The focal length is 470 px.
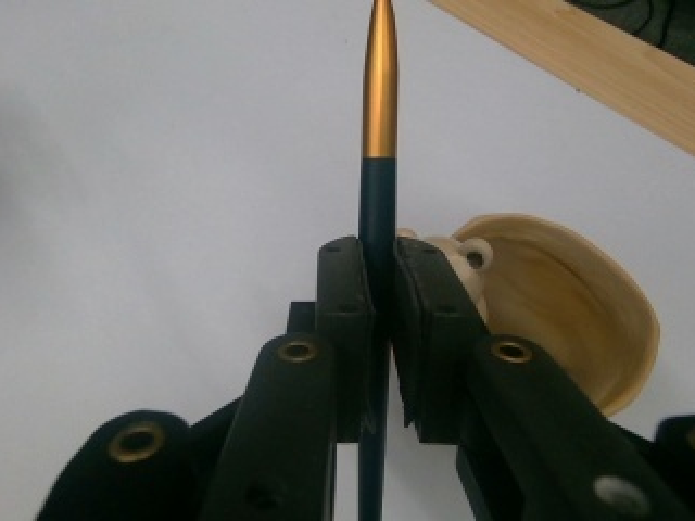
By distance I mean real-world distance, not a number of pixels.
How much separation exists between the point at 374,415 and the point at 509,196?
21.2cm

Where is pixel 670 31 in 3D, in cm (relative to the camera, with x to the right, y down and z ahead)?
(90.5, -64.4, 133.9)

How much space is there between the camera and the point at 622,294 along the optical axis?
0.16 m

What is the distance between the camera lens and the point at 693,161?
28.0 centimetres

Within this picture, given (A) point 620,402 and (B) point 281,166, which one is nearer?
(A) point 620,402

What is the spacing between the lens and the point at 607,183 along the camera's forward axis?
275 mm

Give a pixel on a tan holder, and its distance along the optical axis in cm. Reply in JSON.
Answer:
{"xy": [572, 311], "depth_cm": 19.5}

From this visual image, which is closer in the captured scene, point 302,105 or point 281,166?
point 281,166

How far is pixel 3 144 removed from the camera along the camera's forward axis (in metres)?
0.31

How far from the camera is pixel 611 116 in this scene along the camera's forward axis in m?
0.30

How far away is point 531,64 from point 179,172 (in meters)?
0.25

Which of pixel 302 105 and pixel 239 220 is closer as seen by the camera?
pixel 239 220

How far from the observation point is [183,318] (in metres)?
0.25

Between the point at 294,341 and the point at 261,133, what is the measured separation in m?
0.25

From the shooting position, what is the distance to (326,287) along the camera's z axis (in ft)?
0.27

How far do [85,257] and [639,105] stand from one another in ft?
1.22

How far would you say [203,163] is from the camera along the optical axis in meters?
0.29

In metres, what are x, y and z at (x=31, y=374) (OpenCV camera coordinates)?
(-0.160, 0.058, 0.234)

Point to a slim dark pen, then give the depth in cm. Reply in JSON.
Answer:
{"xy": [376, 205], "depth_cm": 8.4}
